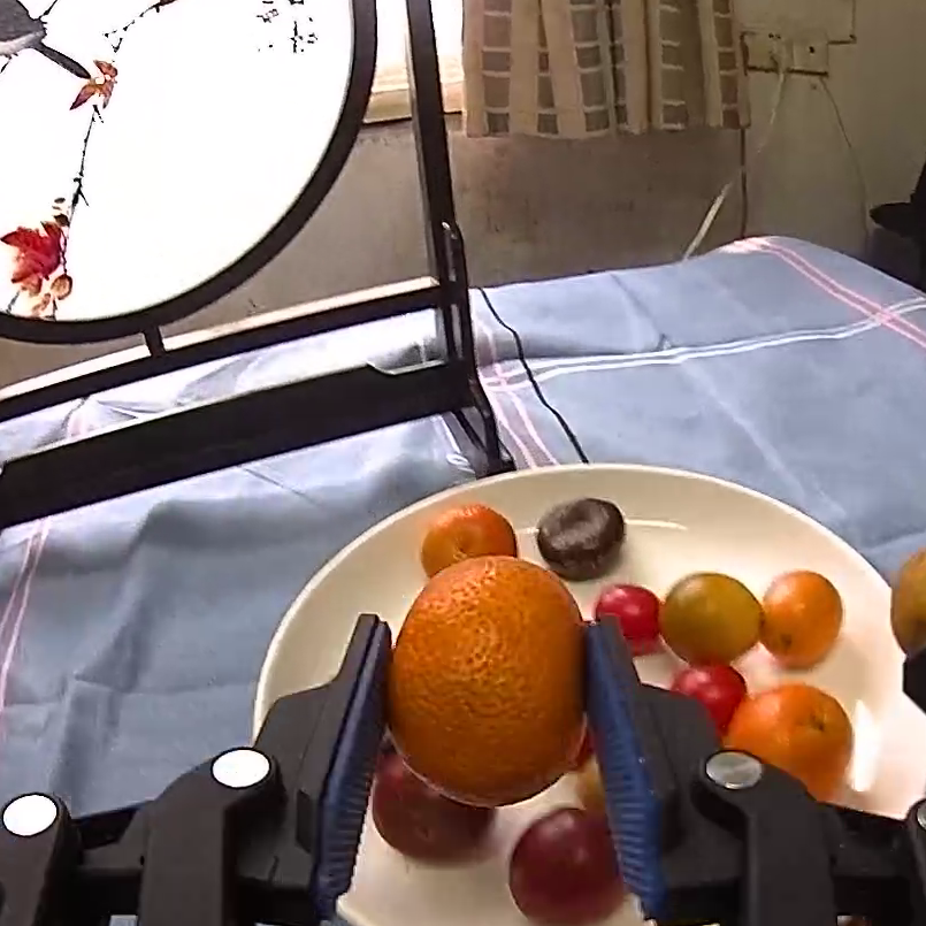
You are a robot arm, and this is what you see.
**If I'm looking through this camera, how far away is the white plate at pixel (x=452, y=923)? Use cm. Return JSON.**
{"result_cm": 18.7}

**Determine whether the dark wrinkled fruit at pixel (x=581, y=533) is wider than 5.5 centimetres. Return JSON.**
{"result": false}

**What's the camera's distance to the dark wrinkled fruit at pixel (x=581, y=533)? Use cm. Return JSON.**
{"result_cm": 32.3}

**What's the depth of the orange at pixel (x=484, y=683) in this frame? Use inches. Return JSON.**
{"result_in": 4.1}

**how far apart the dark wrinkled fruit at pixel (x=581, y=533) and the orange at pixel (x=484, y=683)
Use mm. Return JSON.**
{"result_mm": 224}

